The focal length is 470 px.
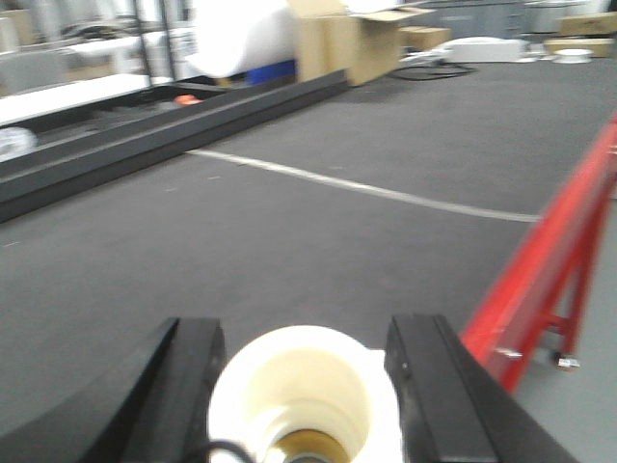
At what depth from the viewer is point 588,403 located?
4.328ft

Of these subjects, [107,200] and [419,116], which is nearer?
[107,200]

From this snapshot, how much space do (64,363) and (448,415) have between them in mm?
588

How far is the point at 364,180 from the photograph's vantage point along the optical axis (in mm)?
1000

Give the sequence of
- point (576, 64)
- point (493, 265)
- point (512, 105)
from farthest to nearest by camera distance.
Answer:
point (576, 64) > point (512, 105) > point (493, 265)

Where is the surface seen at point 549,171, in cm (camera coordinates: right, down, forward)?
(50.1, -7.9, 95.2)

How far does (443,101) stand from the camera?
5.023 feet

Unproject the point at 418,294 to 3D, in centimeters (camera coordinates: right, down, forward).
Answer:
(16.1, 11.1, 63.0)

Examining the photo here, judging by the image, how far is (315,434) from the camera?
24.1 cm

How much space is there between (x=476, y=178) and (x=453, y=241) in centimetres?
26.6

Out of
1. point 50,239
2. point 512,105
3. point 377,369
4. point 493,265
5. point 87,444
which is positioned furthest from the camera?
point 512,105

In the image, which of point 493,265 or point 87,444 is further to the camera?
point 493,265

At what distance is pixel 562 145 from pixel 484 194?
0.333 meters

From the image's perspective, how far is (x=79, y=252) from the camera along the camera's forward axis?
2.732ft

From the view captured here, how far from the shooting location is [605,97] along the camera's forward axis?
1.400m

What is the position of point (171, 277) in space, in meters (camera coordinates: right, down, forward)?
(-0.192, 0.101, 0.728)

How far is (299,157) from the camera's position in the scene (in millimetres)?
1173

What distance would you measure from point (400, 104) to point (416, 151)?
1.598 feet

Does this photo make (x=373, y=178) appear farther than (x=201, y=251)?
Yes

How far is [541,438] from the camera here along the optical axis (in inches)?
3.11

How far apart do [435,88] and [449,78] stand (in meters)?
0.168

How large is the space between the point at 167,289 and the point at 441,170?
2.029 ft

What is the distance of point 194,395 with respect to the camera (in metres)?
0.093
